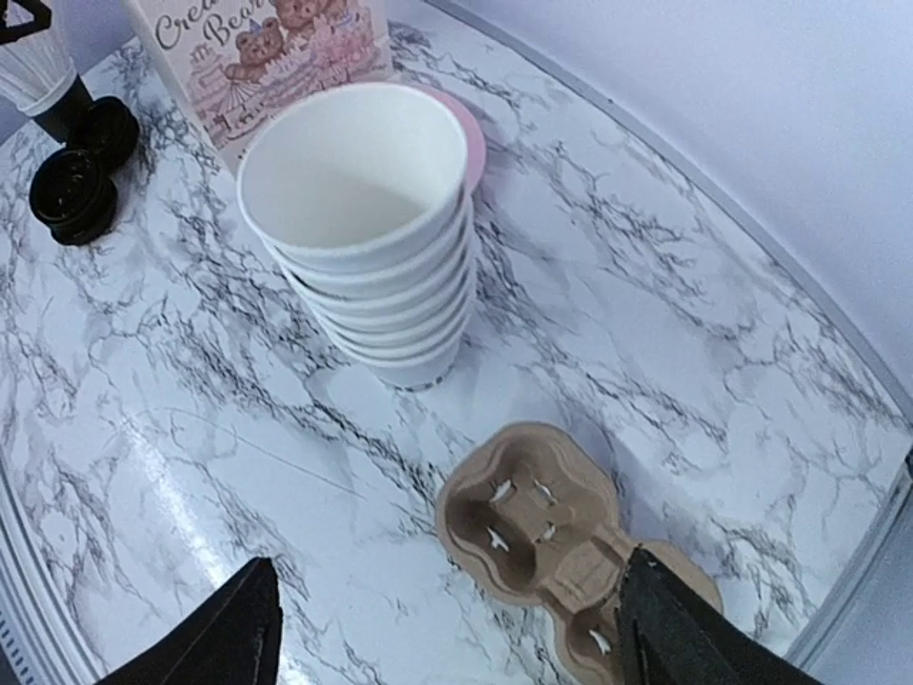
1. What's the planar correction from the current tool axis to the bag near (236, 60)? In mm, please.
171 mm to the left / 147 mm up
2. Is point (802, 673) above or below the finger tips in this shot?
below
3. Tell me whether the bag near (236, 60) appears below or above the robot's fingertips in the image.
above
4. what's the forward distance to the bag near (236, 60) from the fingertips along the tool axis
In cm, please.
34.2 cm
